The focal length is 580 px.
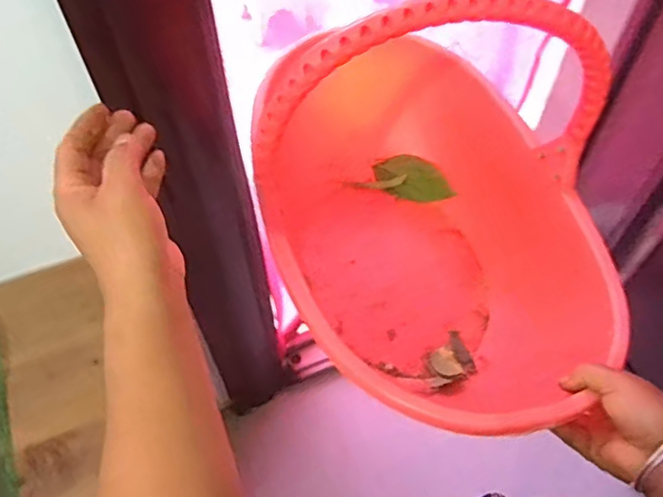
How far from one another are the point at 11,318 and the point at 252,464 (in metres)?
0.763

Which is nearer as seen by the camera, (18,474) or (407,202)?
(18,474)

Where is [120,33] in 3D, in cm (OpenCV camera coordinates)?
(-20.1, -20.6, 55.7)

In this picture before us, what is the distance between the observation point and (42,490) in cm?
64.7

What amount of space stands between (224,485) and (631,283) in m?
0.940

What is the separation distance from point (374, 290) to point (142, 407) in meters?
0.398

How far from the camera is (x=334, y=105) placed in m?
0.785

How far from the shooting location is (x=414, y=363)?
65.1 centimetres

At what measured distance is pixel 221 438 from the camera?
376mm

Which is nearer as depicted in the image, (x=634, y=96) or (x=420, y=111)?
(x=420, y=111)

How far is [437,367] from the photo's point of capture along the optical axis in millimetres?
642

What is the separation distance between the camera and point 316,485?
4.401 feet

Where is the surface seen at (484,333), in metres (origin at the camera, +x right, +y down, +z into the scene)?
(0.178, 0.099, 0.678)

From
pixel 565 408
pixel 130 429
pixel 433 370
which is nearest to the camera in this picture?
pixel 130 429

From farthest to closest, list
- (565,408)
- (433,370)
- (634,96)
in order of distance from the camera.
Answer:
(634,96) > (433,370) > (565,408)

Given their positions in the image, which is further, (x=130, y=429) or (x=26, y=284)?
(x=26, y=284)

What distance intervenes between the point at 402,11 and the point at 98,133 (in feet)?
0.771

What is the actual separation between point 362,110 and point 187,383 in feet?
1.712

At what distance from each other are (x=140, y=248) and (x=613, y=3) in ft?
3.949

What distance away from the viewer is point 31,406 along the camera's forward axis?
698 mm

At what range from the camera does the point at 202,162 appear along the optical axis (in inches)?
31.13

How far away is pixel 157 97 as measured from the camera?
64.5 centimetres

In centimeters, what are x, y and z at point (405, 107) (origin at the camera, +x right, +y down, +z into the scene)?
(9.9, -18.9, 77.8)
